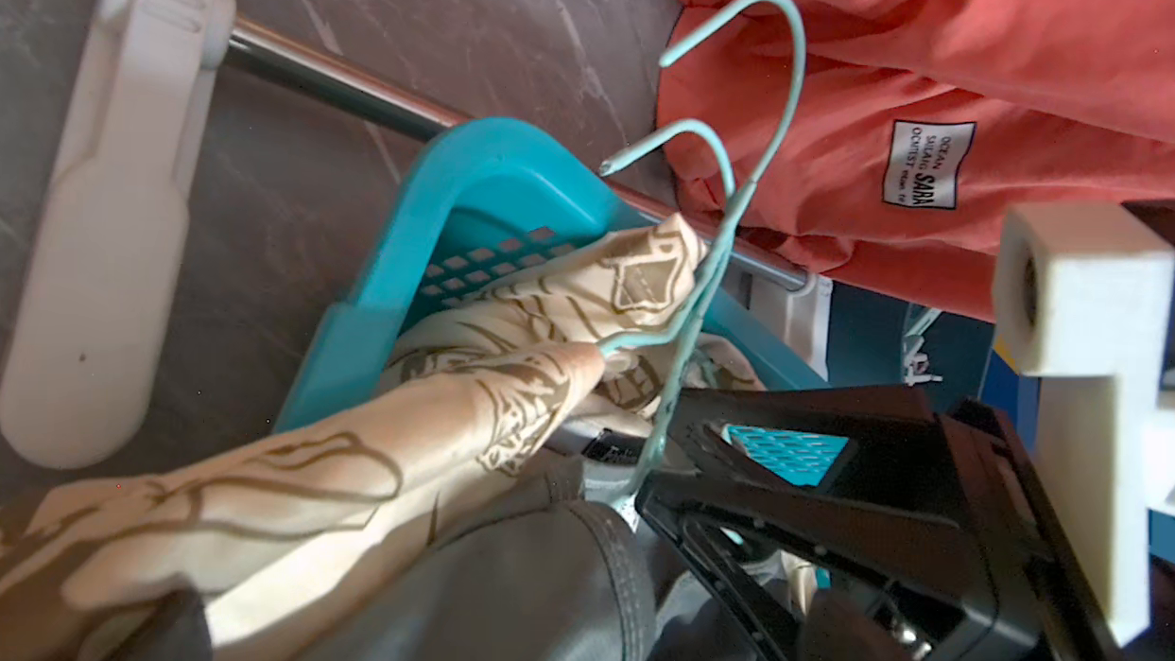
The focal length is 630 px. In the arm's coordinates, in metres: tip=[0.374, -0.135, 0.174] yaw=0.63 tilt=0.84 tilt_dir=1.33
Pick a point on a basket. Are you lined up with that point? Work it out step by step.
Basket: at (503, 201)
Spot straight below the gripper: (388, 546)
Error right in the picture ≈ 0.051 m
Error up in the picture ≈ 0.070 m
Picture right, in the arm's axes = (cos(yaw), sin(yaw)) = (cos(0.63), sin(0.63)) = (0.808, 0.589)
Picture up, in the arm's axes = (-sin(yaw), cos(yaw)) = (-0.589, 0.808)
Move = error right × picture right + error up × picture up = 0.051 × (0.808, 0.589) + 0.070 × (-0.589, 0.808) = (0.000, 0.087) m
Target = tip + move = (0.374, -0.135) + (0.000, 0.087) = (0.374, -0.048) m
Distance to move = √(0.000² + 0.087²) = 0.087 m
Lined up (within 0.02 m)? 0.087 ≥ 0.02, so no
